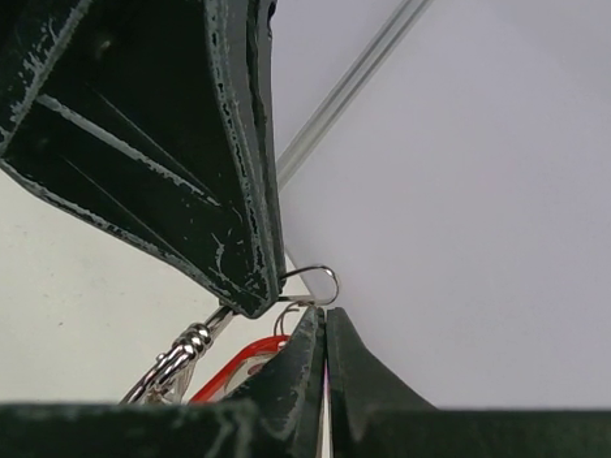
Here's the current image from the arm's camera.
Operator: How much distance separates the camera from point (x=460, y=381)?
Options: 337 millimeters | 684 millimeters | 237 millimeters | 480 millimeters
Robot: 684 millimeters
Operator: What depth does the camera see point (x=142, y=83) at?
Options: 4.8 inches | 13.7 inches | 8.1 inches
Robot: 4.8 inches
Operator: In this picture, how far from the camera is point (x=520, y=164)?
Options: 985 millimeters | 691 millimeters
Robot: 691 millimeters
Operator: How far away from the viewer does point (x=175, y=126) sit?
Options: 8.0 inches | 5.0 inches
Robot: 5.0 inches
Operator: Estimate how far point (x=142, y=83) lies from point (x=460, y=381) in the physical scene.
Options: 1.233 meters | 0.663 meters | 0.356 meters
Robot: 0.663 meters
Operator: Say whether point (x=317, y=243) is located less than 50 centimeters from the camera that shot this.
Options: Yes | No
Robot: No
